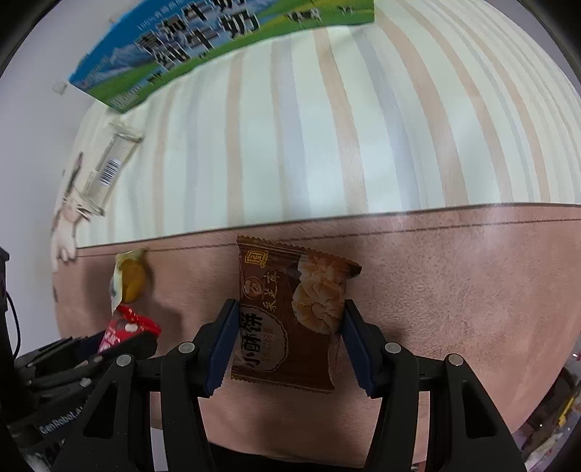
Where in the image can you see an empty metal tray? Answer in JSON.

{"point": null}

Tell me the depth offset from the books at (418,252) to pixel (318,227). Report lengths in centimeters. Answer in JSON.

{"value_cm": null}

What depth does the camera see the brown pastry pack at in centimeters? Answer in JSON.

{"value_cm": 10.6}

